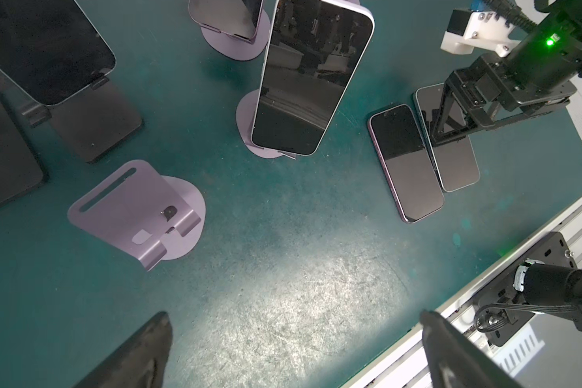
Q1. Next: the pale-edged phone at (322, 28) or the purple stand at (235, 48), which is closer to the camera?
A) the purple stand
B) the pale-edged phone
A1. B

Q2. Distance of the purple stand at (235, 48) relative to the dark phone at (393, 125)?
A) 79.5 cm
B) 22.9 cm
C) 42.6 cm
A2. B

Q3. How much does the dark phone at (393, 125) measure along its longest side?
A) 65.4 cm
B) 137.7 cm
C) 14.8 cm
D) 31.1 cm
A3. C

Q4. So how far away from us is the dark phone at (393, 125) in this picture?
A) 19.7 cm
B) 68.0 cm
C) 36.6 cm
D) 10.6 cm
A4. C

